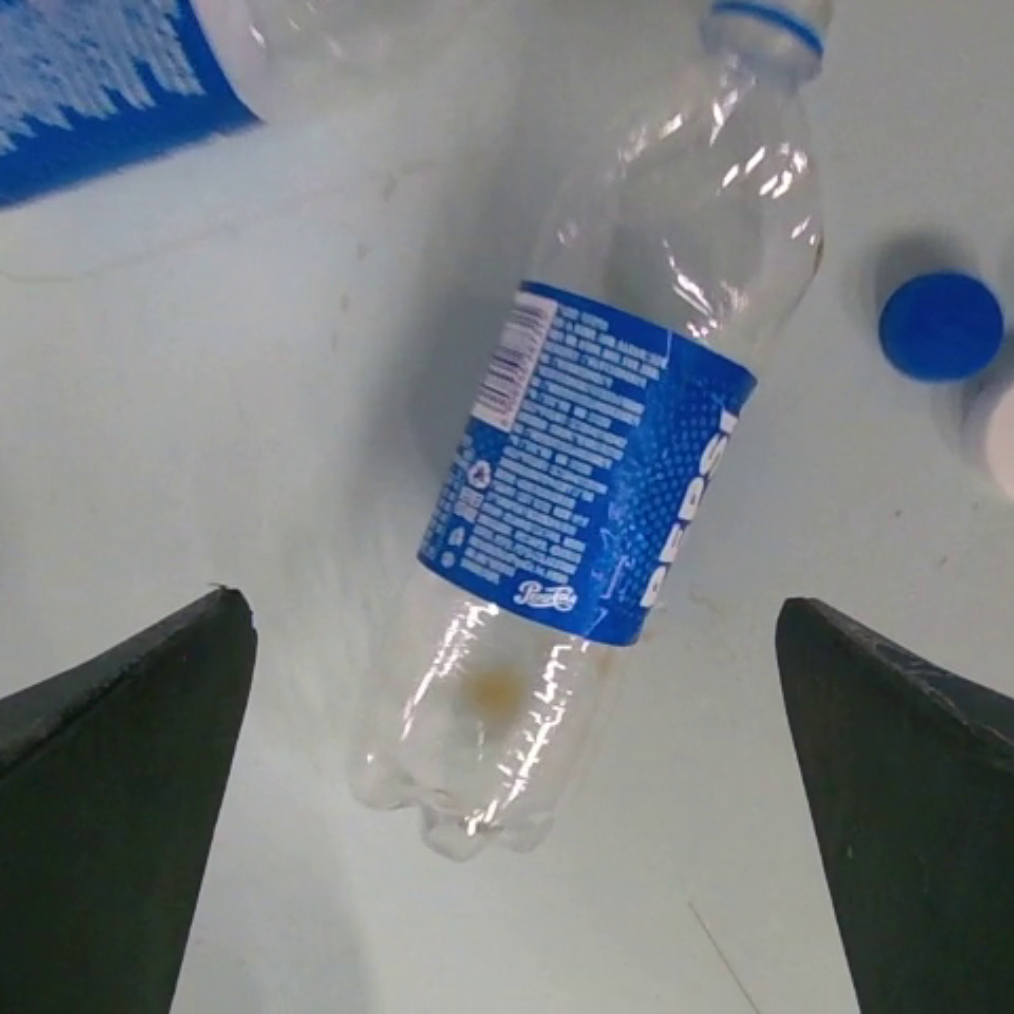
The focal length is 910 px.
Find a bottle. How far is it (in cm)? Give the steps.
Location: (681, 241)
Opposite edges: (493, 358), (717, 466)
Span in pixels = √((717 - 493)² + (466 - 358)²) = 249 px
True span ≈ 6.2 cm
Depth = focal length · true span / span in pixels = 910 · 6.2 / 249 = 22.7 cm
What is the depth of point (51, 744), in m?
0.089
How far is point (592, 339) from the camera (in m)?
0.211
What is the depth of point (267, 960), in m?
0.301
